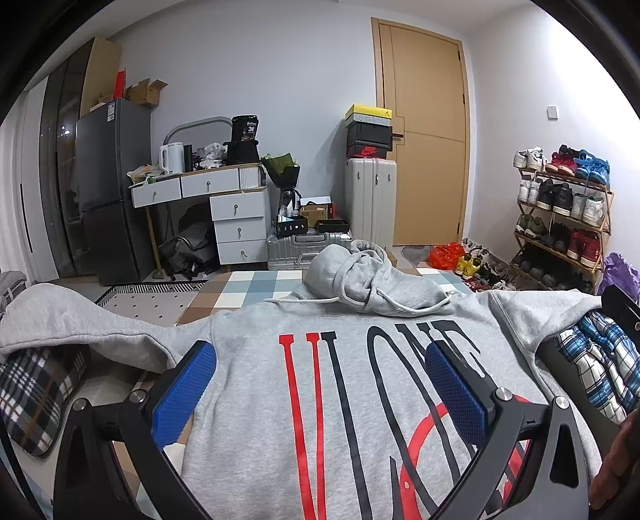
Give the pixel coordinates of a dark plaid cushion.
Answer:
(36, 392)

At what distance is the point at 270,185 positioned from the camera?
64.12 inches

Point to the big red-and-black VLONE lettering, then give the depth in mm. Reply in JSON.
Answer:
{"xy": [347, 418], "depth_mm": 252}

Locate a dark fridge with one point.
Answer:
(112, 188)

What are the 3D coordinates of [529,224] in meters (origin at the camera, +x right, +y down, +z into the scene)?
(1.221, -0.290, 1.035)

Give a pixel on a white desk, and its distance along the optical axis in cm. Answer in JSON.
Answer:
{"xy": [224, 200], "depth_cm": 133.2}

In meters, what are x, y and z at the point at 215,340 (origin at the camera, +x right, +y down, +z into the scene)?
(-0.153, 0.097, 0.331)

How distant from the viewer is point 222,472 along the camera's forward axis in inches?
6.92

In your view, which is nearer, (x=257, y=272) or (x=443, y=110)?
(x=257, y=272)

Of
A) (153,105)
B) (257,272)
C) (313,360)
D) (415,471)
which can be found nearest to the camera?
(415,471)

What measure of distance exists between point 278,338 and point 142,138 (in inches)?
75.04

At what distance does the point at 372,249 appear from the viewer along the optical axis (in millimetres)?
623

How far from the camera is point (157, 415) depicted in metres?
0.056

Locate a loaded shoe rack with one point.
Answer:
(564, 212)

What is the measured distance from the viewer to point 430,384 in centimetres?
28.9

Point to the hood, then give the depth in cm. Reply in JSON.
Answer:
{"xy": [360, 276], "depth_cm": 47.8}

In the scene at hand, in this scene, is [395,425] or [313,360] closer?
[395,425]

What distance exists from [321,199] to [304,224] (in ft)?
1.446

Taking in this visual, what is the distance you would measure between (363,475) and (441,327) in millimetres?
301

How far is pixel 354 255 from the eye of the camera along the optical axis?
502 millimetres

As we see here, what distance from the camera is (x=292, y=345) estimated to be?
14.75 inches

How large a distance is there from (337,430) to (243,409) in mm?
115

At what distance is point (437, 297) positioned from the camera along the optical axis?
429mm
